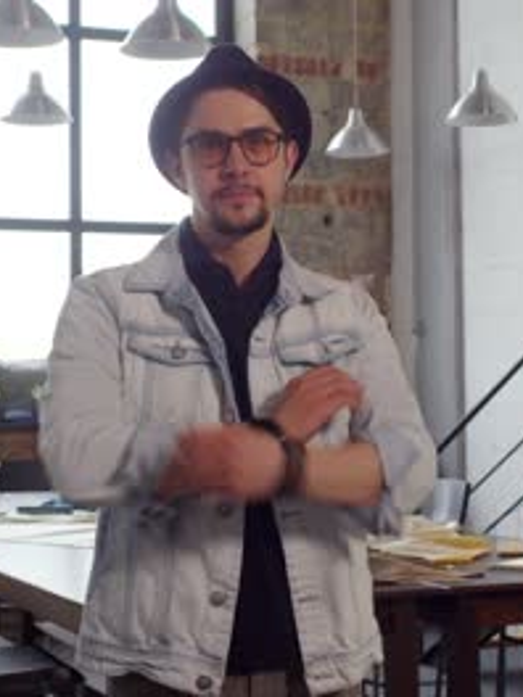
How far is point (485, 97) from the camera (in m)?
7.67
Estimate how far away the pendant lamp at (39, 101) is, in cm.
766.4
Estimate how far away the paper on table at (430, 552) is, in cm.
374.8
